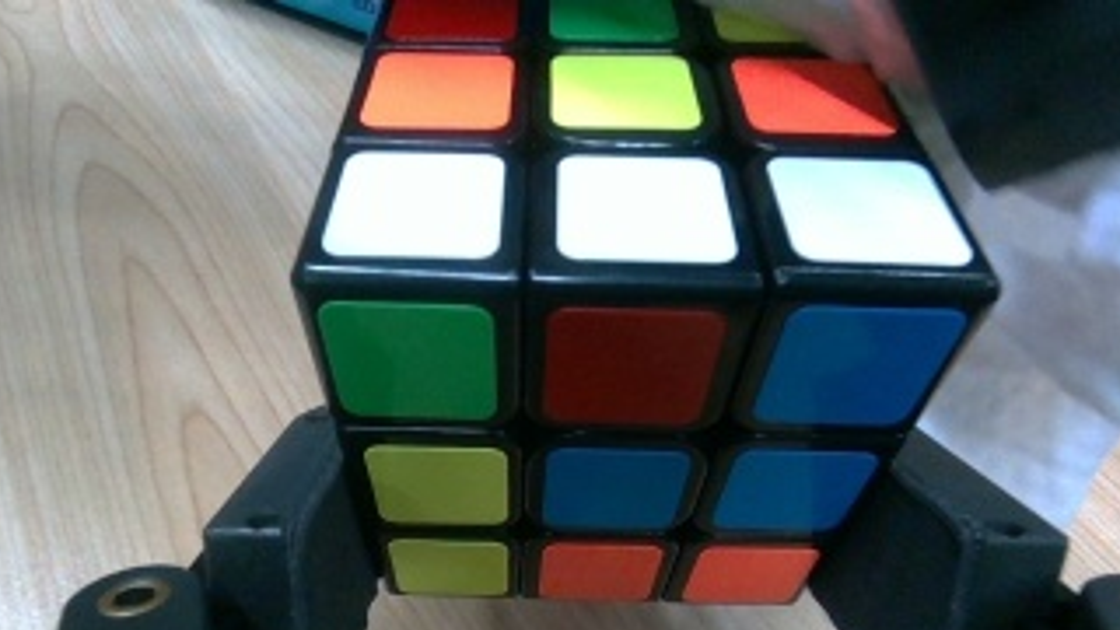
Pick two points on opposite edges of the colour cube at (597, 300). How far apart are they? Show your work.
Real size ≈ 5.2 cm
Edge pixels: (295, 293), (980, 309)
Size in pixels = √((980 - 295)² + (309 - 293)²) = 685 px
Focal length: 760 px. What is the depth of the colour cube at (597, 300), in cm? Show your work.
Depth = focal length × real size / size in pixels = 760 × 5.2 / 685 = 5.8 cm
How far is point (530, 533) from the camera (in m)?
0.082
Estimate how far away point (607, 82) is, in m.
0.071
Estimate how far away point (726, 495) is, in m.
0.076
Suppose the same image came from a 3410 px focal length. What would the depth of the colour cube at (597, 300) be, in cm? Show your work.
Depth = focal length × real size / size in pixels = 3410 × 5.2 / 685 = 25.9 cm
